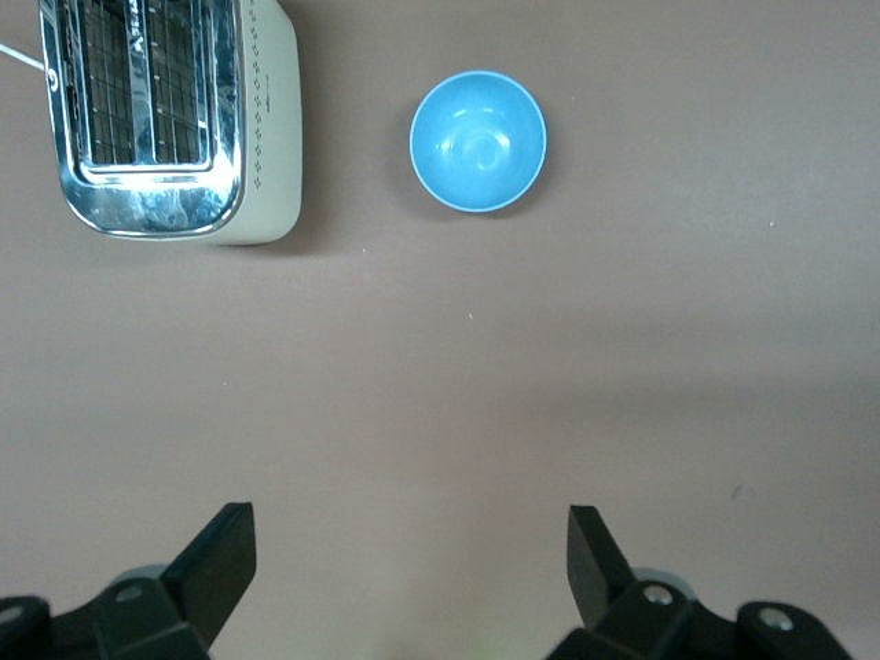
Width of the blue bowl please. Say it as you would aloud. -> fourteen centimetres
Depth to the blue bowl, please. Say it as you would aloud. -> fifty-six centimetres
